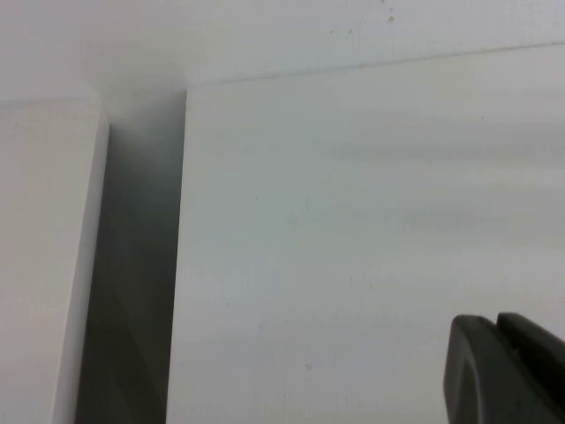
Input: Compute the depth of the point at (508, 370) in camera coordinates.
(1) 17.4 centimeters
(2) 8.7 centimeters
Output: (2)
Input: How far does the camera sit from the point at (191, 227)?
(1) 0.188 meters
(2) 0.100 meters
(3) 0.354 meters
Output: (3)
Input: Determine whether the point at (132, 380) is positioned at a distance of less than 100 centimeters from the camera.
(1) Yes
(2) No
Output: (1)
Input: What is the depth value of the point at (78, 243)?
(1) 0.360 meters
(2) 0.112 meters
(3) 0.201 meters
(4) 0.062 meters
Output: (1)
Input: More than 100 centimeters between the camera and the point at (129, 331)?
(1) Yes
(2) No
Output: (2)
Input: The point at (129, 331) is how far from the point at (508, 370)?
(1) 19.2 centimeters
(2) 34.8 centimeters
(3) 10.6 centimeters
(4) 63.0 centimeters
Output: (4)
